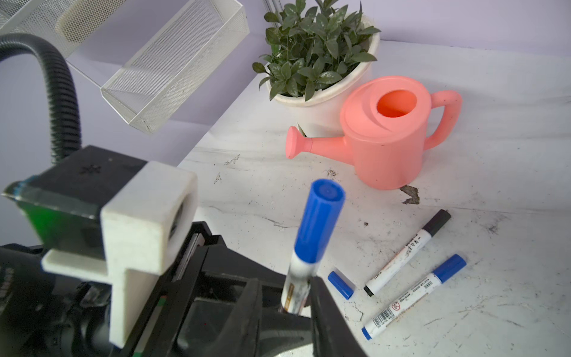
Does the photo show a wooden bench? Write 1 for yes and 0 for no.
0
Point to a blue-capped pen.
[416, 291]
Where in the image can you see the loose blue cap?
[341, 285]
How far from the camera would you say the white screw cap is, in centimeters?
There isn't a white screw cap in this view.
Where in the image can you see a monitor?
I don't see any monitor in this image.
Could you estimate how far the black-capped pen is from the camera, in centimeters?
Approx. 25.4 centimetres.
